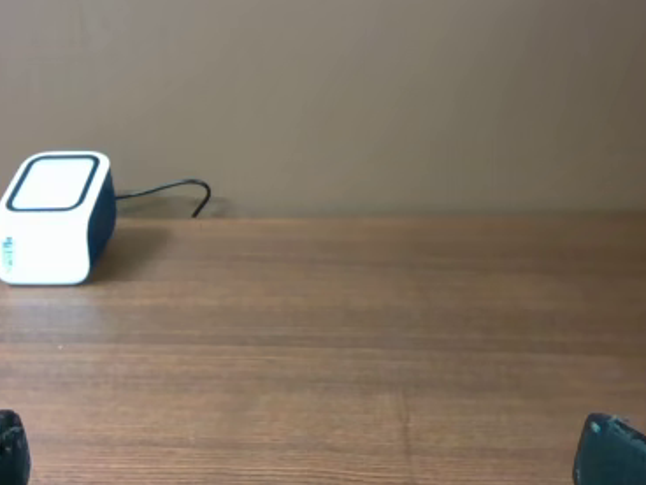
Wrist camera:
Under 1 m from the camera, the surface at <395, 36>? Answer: yes
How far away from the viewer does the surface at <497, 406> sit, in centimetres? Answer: 36.2 cm
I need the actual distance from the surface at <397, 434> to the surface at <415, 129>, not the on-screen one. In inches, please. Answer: 13.9 in
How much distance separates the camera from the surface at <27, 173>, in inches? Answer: 20.6 in
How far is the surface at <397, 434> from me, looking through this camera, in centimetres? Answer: 34.2 cm
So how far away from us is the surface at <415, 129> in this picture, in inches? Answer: 23.6 in
